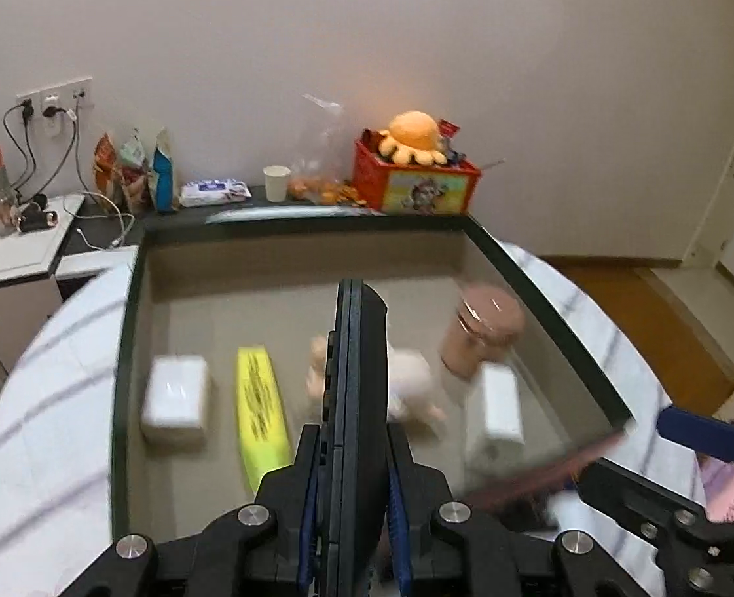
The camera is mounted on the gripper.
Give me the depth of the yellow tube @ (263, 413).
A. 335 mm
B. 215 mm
B.
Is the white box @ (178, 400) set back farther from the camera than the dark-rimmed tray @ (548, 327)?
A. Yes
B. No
B.
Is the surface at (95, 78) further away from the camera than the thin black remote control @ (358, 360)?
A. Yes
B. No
A.
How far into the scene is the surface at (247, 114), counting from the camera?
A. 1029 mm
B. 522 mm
A.
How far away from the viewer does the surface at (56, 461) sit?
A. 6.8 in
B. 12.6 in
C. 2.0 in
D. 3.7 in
A.
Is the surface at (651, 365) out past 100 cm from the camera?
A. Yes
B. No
A.
